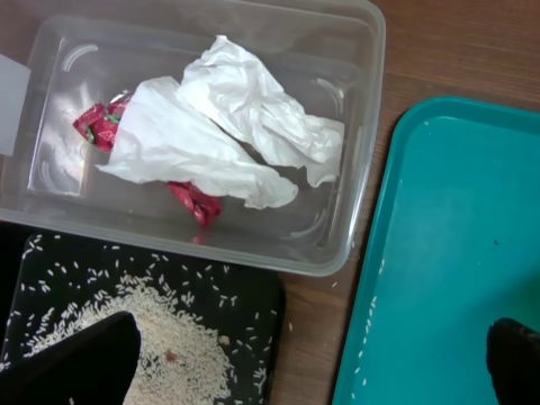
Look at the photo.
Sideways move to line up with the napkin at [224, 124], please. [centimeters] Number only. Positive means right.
-7.7
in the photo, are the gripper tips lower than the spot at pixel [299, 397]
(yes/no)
no
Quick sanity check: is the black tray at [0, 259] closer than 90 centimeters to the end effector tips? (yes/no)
yes
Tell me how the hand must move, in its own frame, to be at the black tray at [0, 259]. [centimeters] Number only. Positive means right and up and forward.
(-29.2, -12.2, 20.7)
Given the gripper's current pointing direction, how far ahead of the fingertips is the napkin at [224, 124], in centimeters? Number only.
23.9
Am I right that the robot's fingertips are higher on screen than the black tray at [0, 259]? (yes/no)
no
